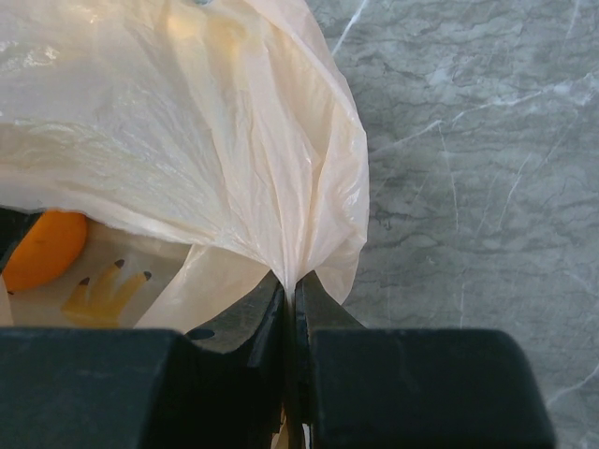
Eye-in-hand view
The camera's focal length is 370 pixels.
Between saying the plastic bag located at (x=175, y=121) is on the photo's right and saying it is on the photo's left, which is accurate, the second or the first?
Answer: The second
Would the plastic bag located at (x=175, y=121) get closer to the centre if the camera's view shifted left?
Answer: Yes
